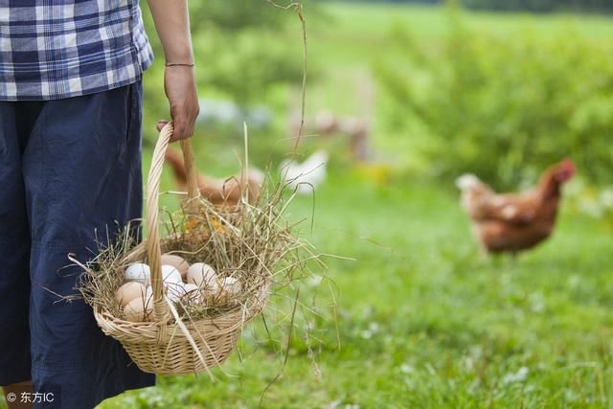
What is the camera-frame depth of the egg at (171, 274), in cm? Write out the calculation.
Opposite edges: (161, 274), (180, 274)
Physical size parallel to the image plane ≈ 3.3 cm
Size in the image = 180 - 161 = 19 px
Focal length ≈ 2090 px
Distance = focal length × physical size / size in the image = 2090 × 3.3 / 19 = 363.0 cm
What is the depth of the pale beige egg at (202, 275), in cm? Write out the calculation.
Opposite edges: (186, 277), (217, 277)
Physical size parallel to the image plane ≈ 5.2 cm
Size in the image = 217 - 186 = 31 px
Distance = focal length × physical size / size in the image = 2090 × 5.2 / 31 = 350.6 cm
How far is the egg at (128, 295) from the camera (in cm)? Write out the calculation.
Opposite edges: (116, 301), (145, 285)
Physical size parallel to the image plane ≈ 5.5 cm
Size in the image = √((145 - 116)² + (301 - 285)²) = 33 px
Distance = focal length × physical size / size in the image = 2090 × 5.5 / 33 = 348.3 cm
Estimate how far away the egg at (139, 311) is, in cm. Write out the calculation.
Opposite edges: (123, 309), (153, 309)
Physical size parallel to the image plane ≈ 4.9 cm
Size in the image = 153 - 123 = 30 px
Distance = focal length × physical size / size in the image = 2090 × 4.9 / 30 = 341.4 cm
